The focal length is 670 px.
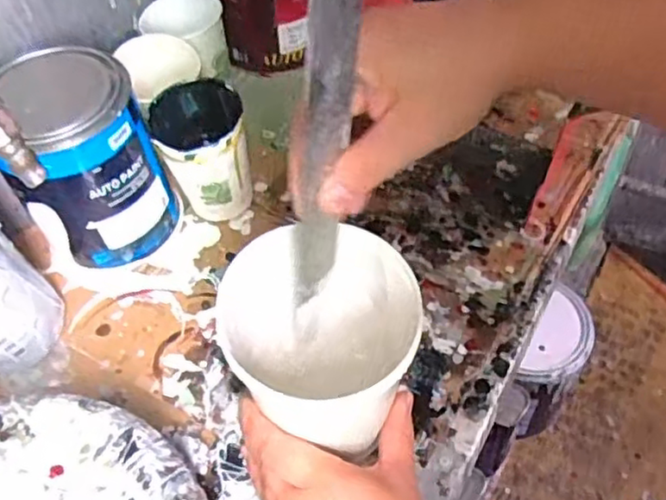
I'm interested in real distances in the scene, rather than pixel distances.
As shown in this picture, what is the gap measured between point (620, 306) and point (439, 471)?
46.94 inches

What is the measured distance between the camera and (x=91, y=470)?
0.369m

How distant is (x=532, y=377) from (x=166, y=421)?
51.8 centimetres

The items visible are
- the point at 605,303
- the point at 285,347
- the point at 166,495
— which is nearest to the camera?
the point at 166,495

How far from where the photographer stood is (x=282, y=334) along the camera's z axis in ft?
1.355

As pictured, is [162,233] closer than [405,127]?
No

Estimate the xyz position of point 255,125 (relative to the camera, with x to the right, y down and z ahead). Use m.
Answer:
(-0.078, -0.125, 0.703)

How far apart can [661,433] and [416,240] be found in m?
1.075

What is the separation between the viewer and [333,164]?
327mm

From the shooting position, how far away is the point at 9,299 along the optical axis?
445mm

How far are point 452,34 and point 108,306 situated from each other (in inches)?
13.48

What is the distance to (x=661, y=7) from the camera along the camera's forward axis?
0.309m

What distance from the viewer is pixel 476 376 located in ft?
1.522

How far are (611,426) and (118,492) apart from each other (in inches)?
47.89

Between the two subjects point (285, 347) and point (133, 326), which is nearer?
point (285, 347)

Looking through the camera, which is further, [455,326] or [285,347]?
[455,326]

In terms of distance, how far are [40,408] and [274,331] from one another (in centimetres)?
14.5

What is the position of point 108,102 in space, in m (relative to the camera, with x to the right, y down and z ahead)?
(-0.150, -0.097, 0.468)

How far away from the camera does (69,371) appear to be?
0.492 meters

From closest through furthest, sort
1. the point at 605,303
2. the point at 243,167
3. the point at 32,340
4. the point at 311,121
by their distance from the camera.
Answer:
the point at 311,121 → the point at 32,340 → the point at 243,167 → the point at 605,303

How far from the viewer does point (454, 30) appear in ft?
0.991

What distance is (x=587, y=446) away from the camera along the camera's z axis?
51.72 inches

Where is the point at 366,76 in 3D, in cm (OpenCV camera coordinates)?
(1.5, -7.4, 29.9)
